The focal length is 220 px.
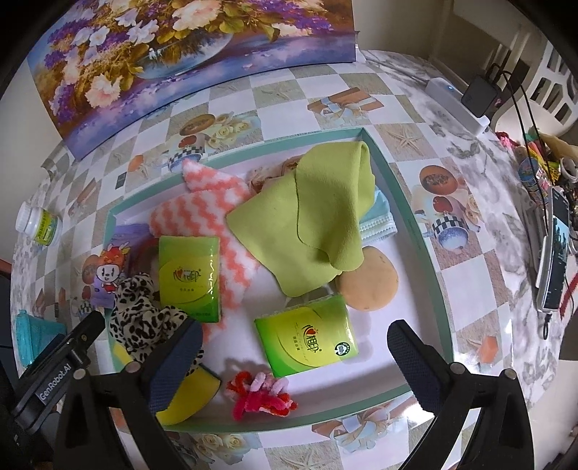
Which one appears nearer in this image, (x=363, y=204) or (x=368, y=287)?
(x=363, y=204)

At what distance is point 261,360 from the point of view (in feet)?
0.54

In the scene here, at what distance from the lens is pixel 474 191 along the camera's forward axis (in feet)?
0.63

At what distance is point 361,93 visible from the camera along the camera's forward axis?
238mm

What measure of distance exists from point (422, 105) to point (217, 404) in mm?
443

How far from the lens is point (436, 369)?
0.06 meters

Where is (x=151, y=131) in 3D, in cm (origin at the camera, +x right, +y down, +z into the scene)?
(-22.1, -19.3, 25.4)

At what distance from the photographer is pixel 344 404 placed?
0.15 metres

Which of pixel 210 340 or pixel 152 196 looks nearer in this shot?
pixel 210 340

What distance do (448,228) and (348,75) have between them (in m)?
0.27

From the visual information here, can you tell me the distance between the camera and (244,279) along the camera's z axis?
0.546 ft

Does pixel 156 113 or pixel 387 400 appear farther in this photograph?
pixel 156 113

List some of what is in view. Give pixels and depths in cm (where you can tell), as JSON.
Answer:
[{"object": "round tan sponge", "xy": [369, 278], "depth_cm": 16.0}, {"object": "flower painting", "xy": [162, 54]}, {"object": "pink-white zigzag cloth", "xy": [213, 216], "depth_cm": 17.0}, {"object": "green cloth", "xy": [314, 213], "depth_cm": 13.0}, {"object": "leopard scrunchie", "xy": [138, 311], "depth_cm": 11.6}, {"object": "teal-rimmed tray", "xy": [416, 232], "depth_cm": 15.9}]

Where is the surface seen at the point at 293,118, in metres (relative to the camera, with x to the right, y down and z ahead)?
(0.000, -0.163, 0.230)

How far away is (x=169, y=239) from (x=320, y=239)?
0.11 m

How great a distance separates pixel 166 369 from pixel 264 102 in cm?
30.1

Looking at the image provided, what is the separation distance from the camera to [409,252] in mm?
170

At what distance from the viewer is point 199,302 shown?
14.5cm
